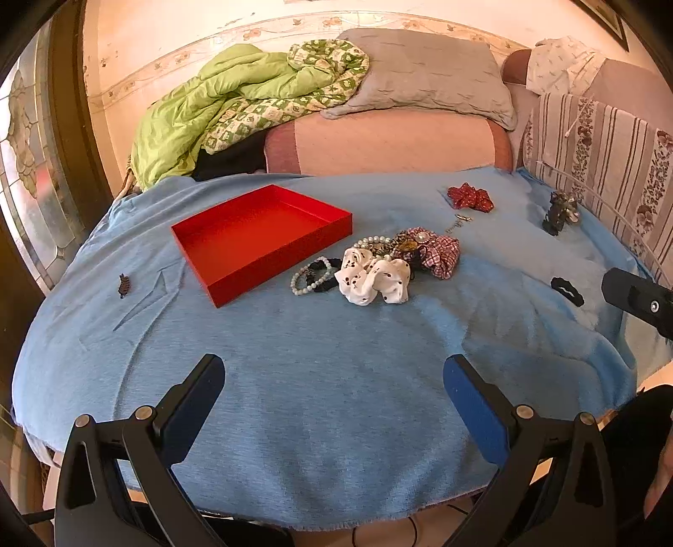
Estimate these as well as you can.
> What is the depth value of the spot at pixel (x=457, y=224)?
413 mm
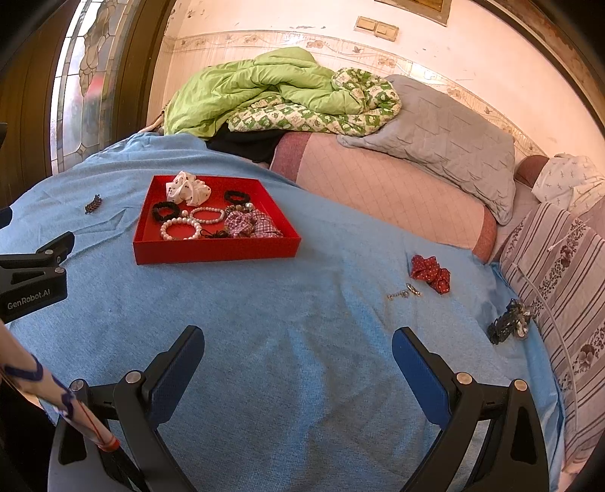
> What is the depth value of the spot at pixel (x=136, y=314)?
195 mm
